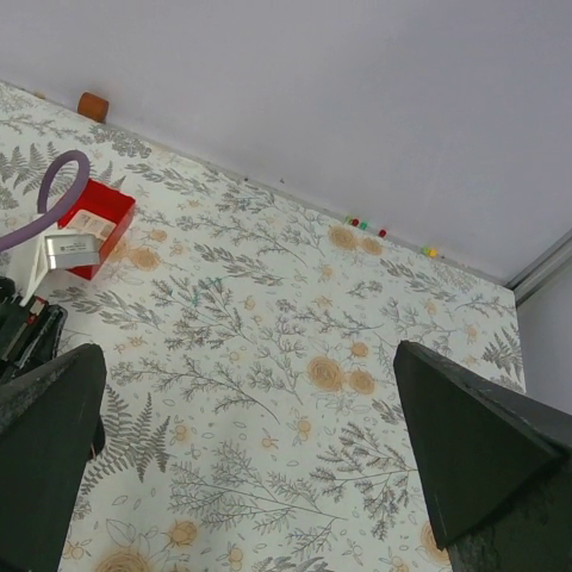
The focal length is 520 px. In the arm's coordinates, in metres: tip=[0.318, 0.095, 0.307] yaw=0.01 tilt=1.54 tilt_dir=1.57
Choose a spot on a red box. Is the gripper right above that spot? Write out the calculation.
Red box: pixel (104, 201)
Spot straight below the gripper: (134, 558)
Error right in the image ≈ -0.082 m
Error up in the image ≈ 0.336 m
Image right, in the arm's axes = (cos(yaw), sin(yaw)) = (cos(0.01), sin(0.01)) = (1.000, 0.010)
Image up, in the arm's axes = (-sin(yaw), cos(yaw)) = (-0.010, 1.000)
Move = error right · image right + error up · image up = -0.082 · (1.000, 0.010) + 0.336 · (-0.010, 1.000) = (-0.085, 0.335) m
Goal = tip + move = (0.318, 0.095) + (-0.085, 0.335) = (0.233, 0.430) m
Distance to move = √((-0.085)² + 0.335²) = 0.346 m
Lined up (within 0.02 m)? 0.346 ≥ 0.02, so no
